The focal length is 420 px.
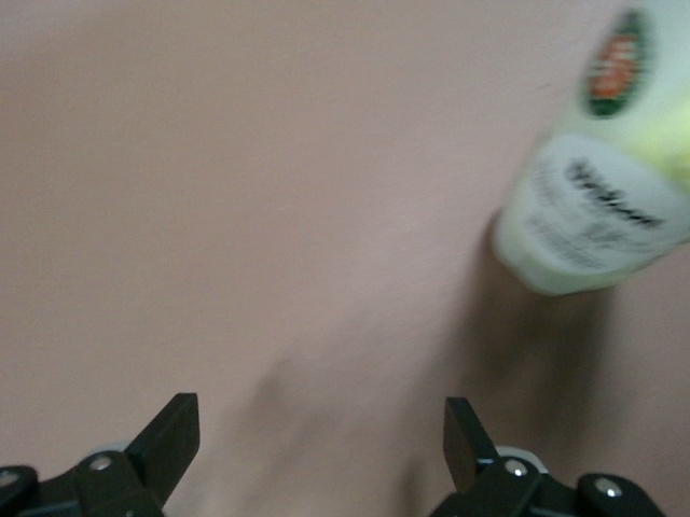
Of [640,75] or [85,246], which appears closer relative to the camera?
[640,75]

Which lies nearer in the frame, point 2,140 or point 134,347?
point 134,347

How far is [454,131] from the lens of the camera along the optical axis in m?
0.26

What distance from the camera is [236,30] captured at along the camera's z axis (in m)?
0.30

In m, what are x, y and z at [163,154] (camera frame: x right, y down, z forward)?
(-0.112, -0.066, 0.252)

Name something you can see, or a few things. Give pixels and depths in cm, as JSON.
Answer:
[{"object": "can", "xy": [598, 182], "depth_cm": 14.5}]

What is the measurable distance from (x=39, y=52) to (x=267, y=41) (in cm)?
15.5

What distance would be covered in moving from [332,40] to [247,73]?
66 millimetres

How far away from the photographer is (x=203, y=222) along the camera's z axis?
0.23 metres

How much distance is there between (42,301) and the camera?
0.21 meters

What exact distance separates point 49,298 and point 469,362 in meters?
0.22

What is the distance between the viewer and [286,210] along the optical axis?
0.24 metres

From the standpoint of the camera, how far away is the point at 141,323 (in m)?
0.21

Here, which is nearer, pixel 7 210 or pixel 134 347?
pixel 134 347

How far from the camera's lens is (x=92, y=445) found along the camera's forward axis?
186 mm

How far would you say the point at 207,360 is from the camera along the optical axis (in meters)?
0.20

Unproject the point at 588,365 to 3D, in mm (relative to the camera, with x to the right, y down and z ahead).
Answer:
(119, 51, 205)

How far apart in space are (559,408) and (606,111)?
5.29 inches
